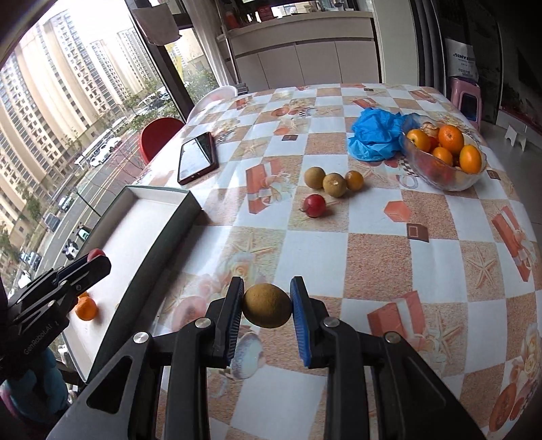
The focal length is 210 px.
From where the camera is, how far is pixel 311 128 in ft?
1.074

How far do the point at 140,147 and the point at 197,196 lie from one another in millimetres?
814

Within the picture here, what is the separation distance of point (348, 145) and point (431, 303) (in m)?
0.227

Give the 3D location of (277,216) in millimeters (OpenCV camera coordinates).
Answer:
(12, -16, 231)

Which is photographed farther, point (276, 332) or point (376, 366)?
point (276, 332)

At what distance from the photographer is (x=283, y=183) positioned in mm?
260

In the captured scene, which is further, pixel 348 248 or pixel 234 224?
pixel 234 224

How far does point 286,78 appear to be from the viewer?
1.264 m

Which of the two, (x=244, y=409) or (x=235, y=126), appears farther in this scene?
(x=235, y=126)

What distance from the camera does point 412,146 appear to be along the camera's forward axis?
176mm

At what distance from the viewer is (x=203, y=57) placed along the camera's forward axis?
1.222 m

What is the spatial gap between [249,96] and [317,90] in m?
0.210

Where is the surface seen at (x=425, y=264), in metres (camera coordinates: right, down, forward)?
(0.147, 0.031, 0.149)

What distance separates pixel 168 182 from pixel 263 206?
0.220 meters

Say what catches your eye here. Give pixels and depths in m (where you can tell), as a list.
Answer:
- crumpled blue bag [376, 135]: 0.228 m
- brown-yellow round fruit [267, 305]: 0.101 m
- red fruit [314, 205]: 0.203 m
- box [156, 234]
- dark phone [198, 157]: 0.357 m

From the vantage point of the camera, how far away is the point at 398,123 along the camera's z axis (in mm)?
216

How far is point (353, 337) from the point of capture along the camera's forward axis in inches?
2.50

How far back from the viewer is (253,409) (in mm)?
121
